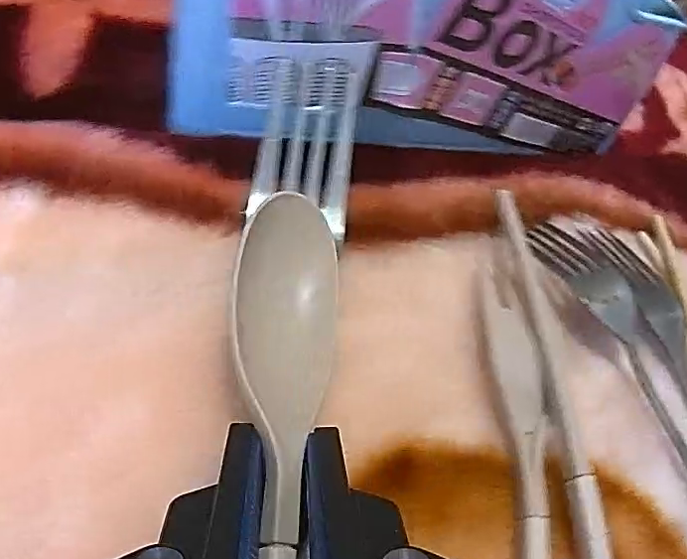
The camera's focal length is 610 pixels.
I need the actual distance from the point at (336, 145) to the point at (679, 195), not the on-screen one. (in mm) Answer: 159 millimetres
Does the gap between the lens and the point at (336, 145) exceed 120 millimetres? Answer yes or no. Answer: Yes
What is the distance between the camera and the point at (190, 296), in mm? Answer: 146 millimetres
